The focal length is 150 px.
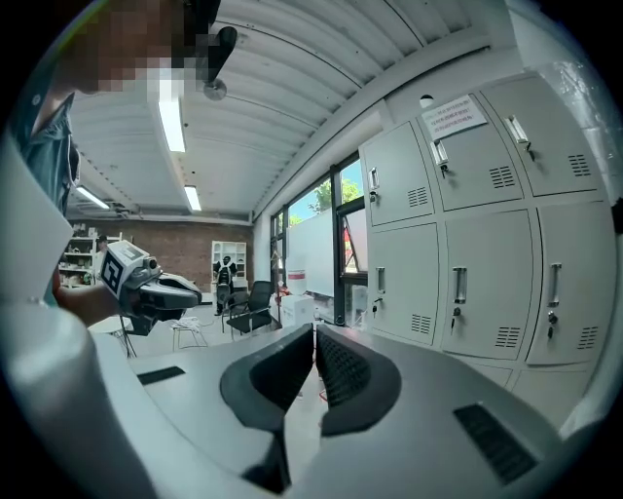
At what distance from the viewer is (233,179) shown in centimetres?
269.4

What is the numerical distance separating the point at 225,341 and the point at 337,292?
205.7cm

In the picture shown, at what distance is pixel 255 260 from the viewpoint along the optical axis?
467.6cm

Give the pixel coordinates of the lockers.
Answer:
(467, 244)

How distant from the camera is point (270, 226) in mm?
4322

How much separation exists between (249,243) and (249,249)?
20.4 centimetres

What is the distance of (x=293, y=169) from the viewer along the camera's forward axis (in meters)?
2.274

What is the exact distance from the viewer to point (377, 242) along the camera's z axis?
0.621m

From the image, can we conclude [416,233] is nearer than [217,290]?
Yes

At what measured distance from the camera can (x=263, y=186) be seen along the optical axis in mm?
3183

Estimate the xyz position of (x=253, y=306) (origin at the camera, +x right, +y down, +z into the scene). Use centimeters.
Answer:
(-93.3, 85.1, 213.6)

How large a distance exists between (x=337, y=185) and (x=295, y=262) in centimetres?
121.3

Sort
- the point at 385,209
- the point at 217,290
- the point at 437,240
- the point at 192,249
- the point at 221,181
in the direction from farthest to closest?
the point at 192,249 → the point at 217,290 → the point at 221,181 → the point at 385,209 → the point at 437,240

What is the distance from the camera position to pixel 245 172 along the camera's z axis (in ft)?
8.313

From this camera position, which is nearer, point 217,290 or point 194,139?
point 194,139

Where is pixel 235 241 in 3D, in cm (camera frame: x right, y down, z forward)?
(-262.0, -37.3, 458.9)

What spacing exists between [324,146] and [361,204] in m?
0.931

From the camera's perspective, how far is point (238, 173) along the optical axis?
252.2 cm
